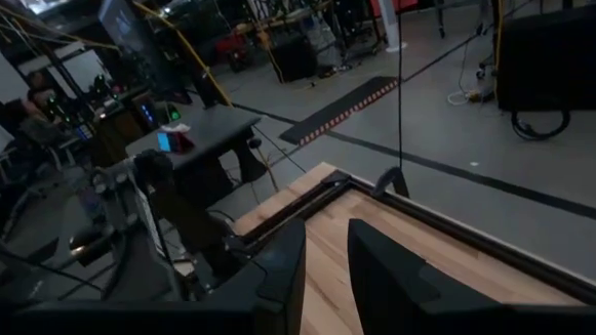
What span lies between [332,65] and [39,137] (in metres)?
3.90

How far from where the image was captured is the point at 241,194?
105.96 inches

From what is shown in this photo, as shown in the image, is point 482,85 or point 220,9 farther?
point 220,9

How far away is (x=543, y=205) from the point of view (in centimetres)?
157.2

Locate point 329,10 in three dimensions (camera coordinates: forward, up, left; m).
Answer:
(4.741, 2.199, -0.444)

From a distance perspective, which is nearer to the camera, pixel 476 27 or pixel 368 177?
pixel 368 177

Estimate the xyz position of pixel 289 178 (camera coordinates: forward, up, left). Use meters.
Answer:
(2.633, -0.090, 0.065)

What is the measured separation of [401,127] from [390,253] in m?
2.74

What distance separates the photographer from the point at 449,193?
6.145ft

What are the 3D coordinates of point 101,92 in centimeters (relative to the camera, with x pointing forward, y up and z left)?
(409.7, 93.0, 244.8)

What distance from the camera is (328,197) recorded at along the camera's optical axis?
2.737 feet

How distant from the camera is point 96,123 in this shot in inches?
145.30

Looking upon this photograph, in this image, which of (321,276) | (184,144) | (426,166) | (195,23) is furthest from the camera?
(195,23)

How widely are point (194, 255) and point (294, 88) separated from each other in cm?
413.2

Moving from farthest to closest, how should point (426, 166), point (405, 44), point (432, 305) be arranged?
point (405, 44), point (426, 166), point (432, 305)

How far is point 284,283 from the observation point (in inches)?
2.69

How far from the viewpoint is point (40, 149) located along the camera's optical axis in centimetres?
434.7

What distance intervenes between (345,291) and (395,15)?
14.433 feet

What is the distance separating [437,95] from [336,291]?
2.70 metres

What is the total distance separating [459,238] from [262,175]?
7.590 ft

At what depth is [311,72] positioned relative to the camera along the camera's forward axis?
4.92 m

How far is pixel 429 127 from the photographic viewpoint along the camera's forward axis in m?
2.52

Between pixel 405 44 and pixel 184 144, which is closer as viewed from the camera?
pixel 184 144
